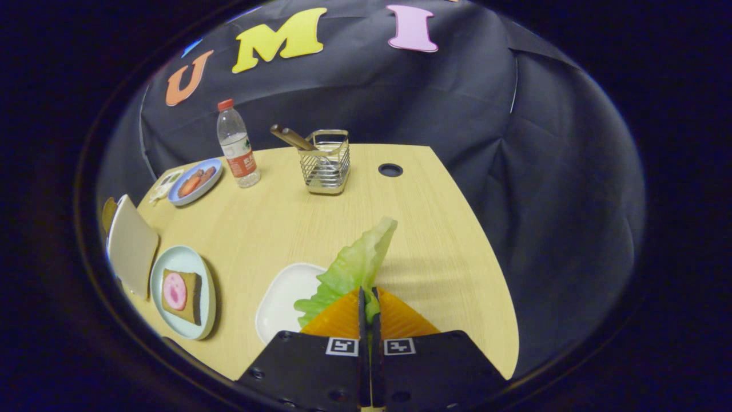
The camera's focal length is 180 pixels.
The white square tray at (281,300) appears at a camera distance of 179 millimetres.
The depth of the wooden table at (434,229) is 294 millimetres.
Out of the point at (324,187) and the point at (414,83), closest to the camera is the point at (324,187).
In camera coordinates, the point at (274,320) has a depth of 155 millimetres.
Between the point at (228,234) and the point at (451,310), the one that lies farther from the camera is the point at (228,234).
